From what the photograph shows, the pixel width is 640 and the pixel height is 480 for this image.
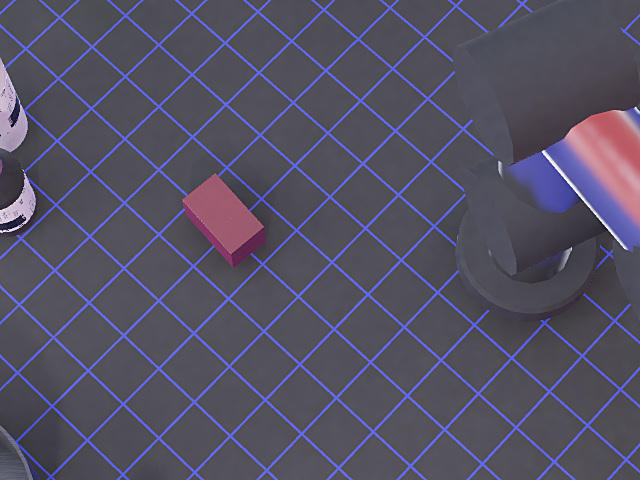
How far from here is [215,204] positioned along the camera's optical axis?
5.271 ft

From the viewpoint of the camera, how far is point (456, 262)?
1627mm

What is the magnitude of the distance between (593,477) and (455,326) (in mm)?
183

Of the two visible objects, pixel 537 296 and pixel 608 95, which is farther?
pixel 537 296

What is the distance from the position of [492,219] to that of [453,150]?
0.224 meters

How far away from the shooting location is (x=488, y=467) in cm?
157.3

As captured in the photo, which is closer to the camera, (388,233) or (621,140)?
(621,140)

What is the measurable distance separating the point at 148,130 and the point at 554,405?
18.08 inches

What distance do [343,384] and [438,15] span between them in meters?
0.377

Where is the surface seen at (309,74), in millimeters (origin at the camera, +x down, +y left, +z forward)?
(-158, 10, 1692)

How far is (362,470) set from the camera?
1.573 meters

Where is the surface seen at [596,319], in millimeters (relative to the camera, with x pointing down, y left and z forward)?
(73, -253, 1614)

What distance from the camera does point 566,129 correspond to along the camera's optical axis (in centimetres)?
130.6

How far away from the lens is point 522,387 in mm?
1595

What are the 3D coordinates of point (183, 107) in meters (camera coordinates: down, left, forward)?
(-0.126, 0.130, 1.682)

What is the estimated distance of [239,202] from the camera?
1607 mm

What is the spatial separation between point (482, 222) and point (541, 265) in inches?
3.19

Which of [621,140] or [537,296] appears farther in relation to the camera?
[537,296]

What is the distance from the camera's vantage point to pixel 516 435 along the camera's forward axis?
62.27 inches

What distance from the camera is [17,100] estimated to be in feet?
5.329

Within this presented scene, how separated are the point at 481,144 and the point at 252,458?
367 millimetres
